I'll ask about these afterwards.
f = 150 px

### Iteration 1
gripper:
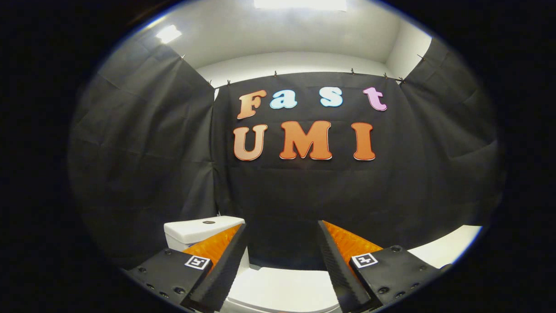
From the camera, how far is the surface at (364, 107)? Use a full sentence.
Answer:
The depth of the surface at (364, 107) is 1087 mm.
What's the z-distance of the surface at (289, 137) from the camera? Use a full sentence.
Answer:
The distance between the lens and the surface at (289, 137) is 1235 mm.

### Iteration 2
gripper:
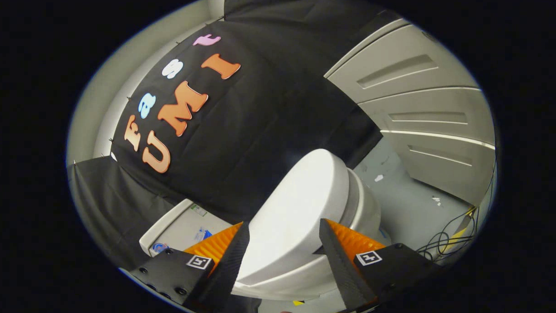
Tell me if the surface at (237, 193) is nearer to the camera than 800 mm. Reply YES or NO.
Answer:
NO
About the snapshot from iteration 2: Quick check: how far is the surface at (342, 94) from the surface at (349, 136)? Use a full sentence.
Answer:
As the crow flies, the surface at (342, 94) to the surface at (349, 136) is 413 mm.
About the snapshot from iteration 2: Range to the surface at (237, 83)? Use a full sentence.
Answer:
The surface at (237, 83) sits 967 mm from the camera.
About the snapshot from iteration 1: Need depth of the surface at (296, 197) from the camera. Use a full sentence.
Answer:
Seen from the camera, the surface at (296, 197) lies at a depth of 1127 mm.
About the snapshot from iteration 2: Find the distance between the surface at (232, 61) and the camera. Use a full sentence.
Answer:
The distance between the lens and the surface at (232, 61) is 915 mm.
